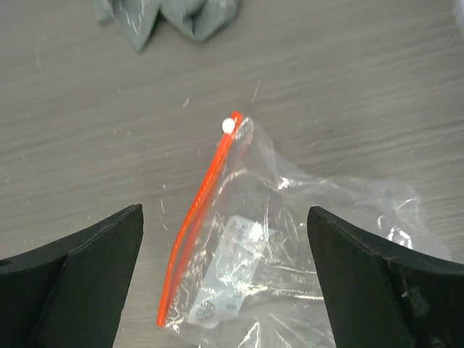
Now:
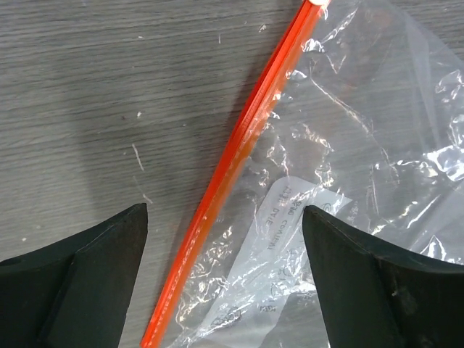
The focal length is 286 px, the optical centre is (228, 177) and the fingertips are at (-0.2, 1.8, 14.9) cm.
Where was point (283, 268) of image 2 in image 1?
[239, 277]
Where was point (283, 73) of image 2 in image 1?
[222, 160]
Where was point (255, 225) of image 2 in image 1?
[219, 246]
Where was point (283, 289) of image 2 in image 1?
[241, 292]
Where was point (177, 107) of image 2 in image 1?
[180, 181]
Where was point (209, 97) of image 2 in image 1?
[194, 177]
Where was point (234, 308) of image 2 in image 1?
[210, 303]
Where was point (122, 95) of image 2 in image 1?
[158, 177]
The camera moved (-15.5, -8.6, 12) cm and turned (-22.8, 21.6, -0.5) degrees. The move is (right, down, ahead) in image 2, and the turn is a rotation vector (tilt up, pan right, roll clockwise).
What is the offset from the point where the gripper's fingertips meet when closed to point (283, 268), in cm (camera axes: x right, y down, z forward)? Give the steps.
In image 1: (239, 277)
Lens distortion: small
With the camera's turn undone = (239, 277) rotated by (22.8, -21.6, 0.5) degrees = (128, 160)
Parallax in x = 128 − 283 = -155 px
Pixels from centre = 128 − 228 = -100 px
Depth = (focal length × move right − pixels from centre × move ahead) / parallax = (286 × (-15.5) − (-100) × 12) / (-155) = (-4433 − (-1200)) / (-155) = -3233 / (-155) = 20.9 cm
Right of the camera = (x − centre x) × depth / focal length = (283 − 228) × 20.9 / 286 = 4.0 cm
Down from the camera = (y − centre y) × depth / focal length = (268 − 177) × 20.9 / 286 = 6.6 cm
From the fingertips = (right, down, depth) − fingertips = (4.0, 6.6, 20.9) − (-0.2, 1.8, 14.9) = (4.2, 4.8, 6.0) cm
Is that point where the fingertips would close? no
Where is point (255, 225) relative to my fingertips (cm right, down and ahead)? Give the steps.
In image 1: (219, 246)
Lens distortion: small
With the camera's turn undone = (219, 246) rotated by (22.8, -21.6, 0.5) degrees = (104, 129)
Parallax in x = 104 − 255 = -151 px
Pixels from centre = 104 − 228 = -124 px
Depth = (focal length × move right − pixels from centre × move ahead) / parallax = (286 × (-15.5) − (-124) × 12) / (-151) = (-4433 − (-1488)) / (-151) = -2945 / (-151) = 19.5 cm
Right of the camera = (x − centre x) × depth / focal length = (255 − 228) × 19.5 / 286 = 1.8 cm
Down from the camera = (y − centre y) × depth / focal length = (225 − 177) × 19.5 / 286 = 3.3 cm
From the fingertips = (right, down, depth) − fingertips = (1.8, 3.3, 19.5) − (-0.2, 1.8, 14.9) = (2.0, 1.5, 4.6) cm
Is that point where the fingertips would close? no
